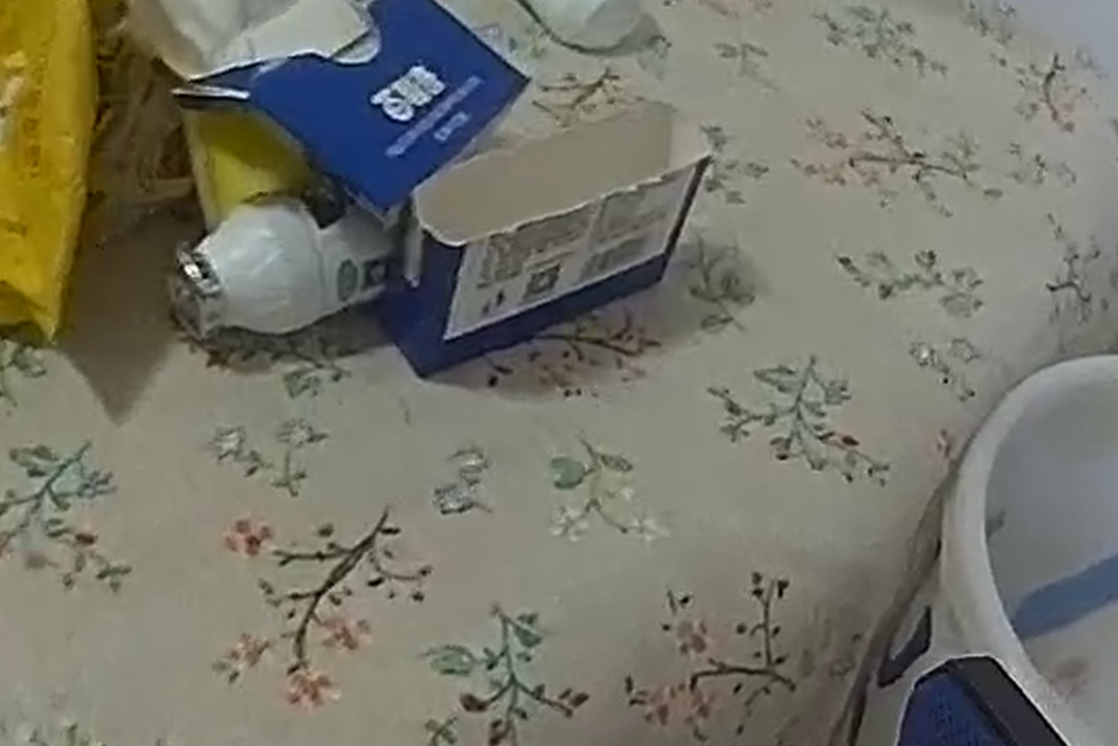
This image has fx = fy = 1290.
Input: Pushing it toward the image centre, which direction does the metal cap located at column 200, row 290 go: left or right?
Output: Right
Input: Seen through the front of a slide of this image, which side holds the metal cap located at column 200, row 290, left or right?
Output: Left
